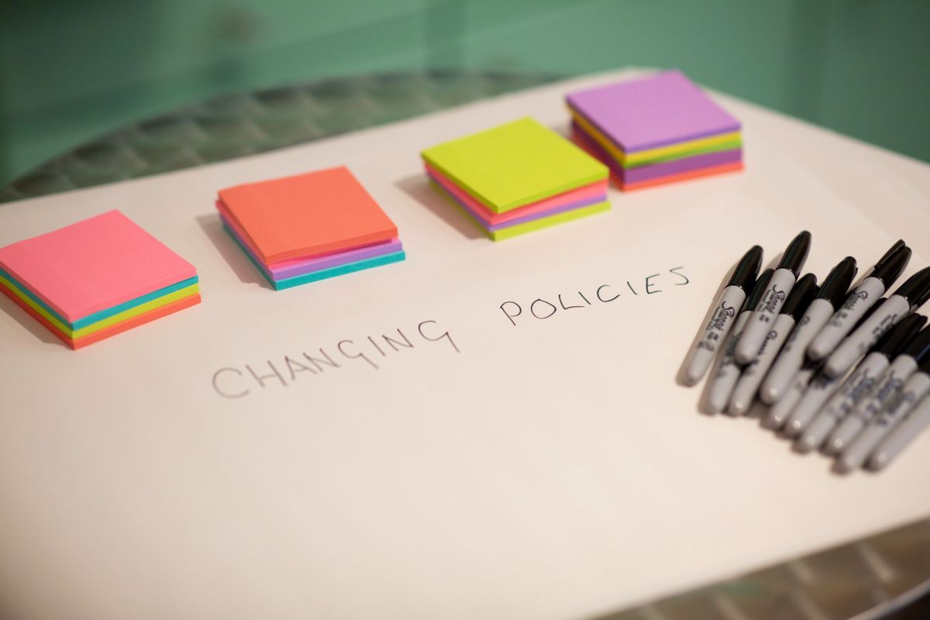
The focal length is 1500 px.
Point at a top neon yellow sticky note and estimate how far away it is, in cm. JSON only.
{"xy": [514, 164], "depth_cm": 89.5}
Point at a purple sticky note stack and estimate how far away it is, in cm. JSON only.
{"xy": [656, 130], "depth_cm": 91.9}
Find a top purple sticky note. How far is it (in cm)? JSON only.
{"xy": [652, 111], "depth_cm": 93.9}
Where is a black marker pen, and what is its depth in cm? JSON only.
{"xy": [807, 331], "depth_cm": 77.6}
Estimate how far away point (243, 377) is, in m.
0.780
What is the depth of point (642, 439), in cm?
74.6
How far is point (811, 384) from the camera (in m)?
0.756
